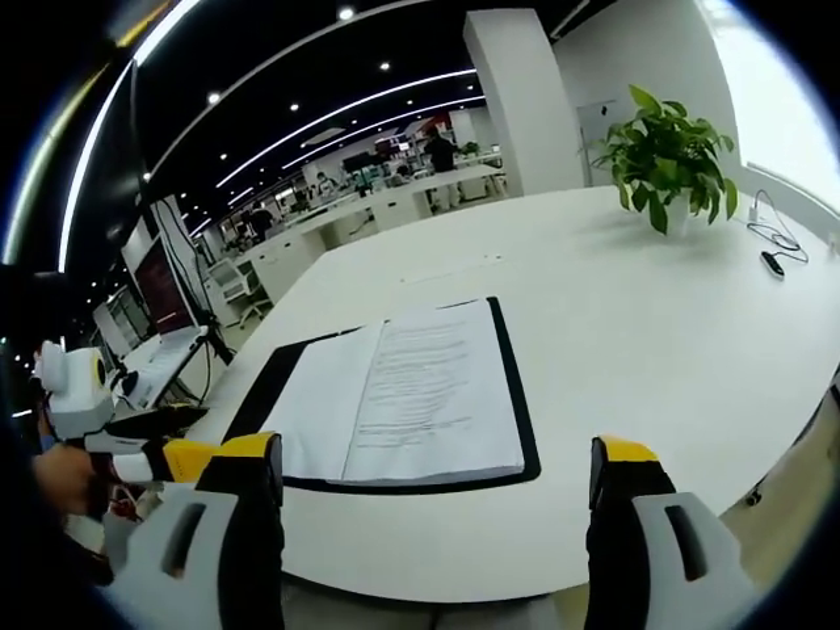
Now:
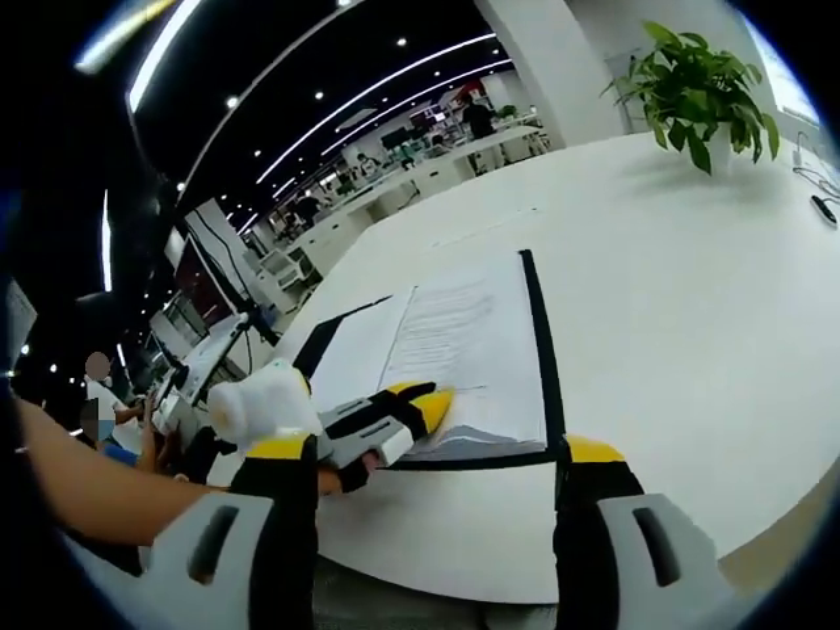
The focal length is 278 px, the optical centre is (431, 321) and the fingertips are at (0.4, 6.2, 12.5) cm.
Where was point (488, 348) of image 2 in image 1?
[463, 386]
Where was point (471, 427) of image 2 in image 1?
[448, 456]
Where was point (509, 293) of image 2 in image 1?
[481, 337]
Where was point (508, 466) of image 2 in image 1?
[485, 487]
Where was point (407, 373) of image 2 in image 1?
[382, 405]
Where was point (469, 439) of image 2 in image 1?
[446, 465]
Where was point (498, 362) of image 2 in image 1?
[472, 399]
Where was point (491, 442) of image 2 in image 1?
[469, 468]
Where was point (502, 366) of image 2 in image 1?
[475, 402]
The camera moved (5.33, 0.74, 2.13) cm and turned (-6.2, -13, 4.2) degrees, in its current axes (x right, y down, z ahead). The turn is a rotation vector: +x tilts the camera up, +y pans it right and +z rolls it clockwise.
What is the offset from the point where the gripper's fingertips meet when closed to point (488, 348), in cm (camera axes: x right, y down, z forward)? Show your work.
Match in image 1: (463, 386)
Lens distortion: small
Without the rotation = (463, 386) rotated by (6.2, 13, -4.2) degrees = (532, 353)
Parallax in x = 532 - 488 = 44 px
Pixels from centre = 532 - 431 = 101 px
Depth = (focal length · move right - pixels from centre · move ahead) / parallax = (278 · 5.33 - 101 · 2.13) / 44 = (1481.74 - 215.13) / 44 = 1266.61 / 44 = 28.8 cm
Right of the camera ≈ 6.1 cm
Down from the camera ≈ 2.8 cm
Offset = (right, down, depth) - fingertips = (6.1, 2.8, 28.8) - (0.4, 6.2, 12.5) = (5.7, -3.4, 16.3) cm
Would the fingertips close on that exact spot? no
